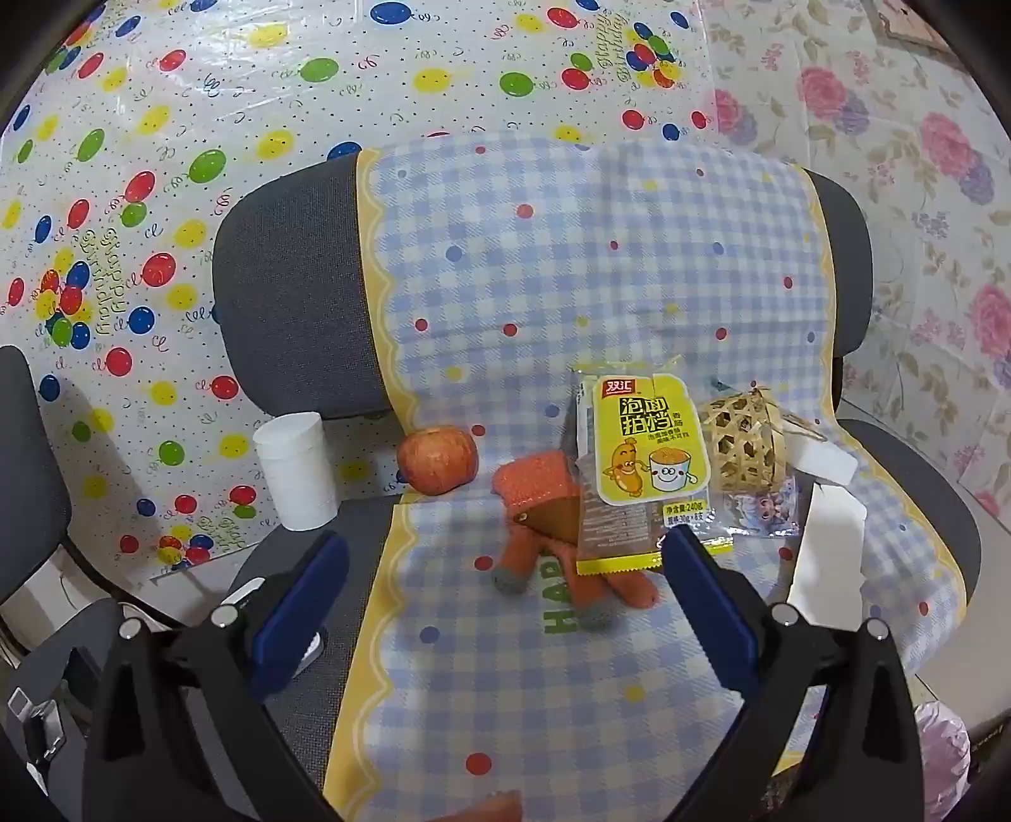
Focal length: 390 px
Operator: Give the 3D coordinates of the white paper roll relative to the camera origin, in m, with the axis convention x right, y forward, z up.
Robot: [-0.196, 0.332, -0.043]
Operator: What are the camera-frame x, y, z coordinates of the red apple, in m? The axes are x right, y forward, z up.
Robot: [-0.063, 0.371, -0.039]
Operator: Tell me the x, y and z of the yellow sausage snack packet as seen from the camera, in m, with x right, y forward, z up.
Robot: [0.096, 0.266, -0.030]
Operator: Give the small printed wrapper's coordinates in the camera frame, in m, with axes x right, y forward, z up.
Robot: [0.234, 0.281, -0.076]
